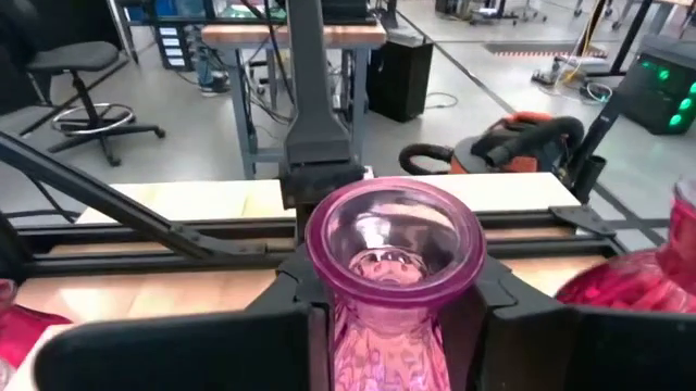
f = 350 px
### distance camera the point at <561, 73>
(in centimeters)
342.8 cm

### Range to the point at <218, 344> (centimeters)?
3.5 cm

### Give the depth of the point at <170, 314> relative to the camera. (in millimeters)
377 mm

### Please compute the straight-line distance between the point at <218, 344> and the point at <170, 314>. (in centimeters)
40.2 cm

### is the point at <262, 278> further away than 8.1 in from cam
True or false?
true

